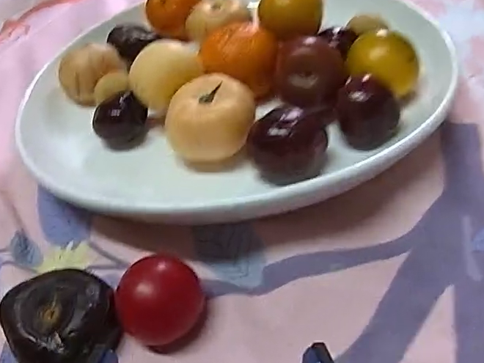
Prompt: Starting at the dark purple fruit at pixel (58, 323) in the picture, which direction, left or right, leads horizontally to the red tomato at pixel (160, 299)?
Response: right

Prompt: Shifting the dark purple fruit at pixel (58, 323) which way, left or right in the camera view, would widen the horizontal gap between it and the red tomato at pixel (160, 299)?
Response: left

